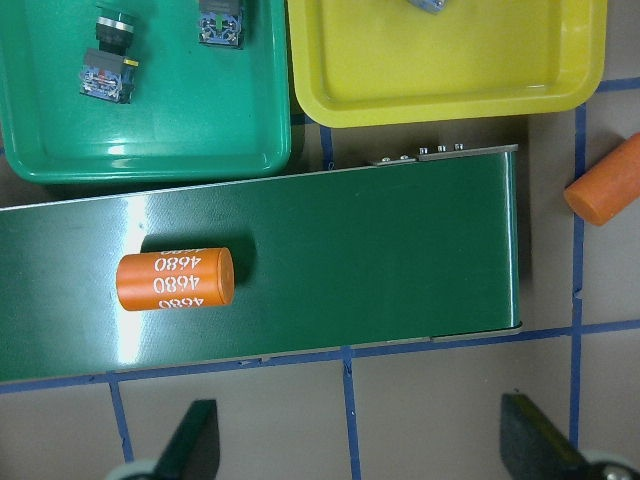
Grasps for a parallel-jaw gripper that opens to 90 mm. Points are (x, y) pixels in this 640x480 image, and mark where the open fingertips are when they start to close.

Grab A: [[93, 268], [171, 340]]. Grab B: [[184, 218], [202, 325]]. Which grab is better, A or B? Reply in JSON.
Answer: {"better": "B", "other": "slips"}

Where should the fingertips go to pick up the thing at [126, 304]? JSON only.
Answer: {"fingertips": [[174, 234], [186, 312]]}

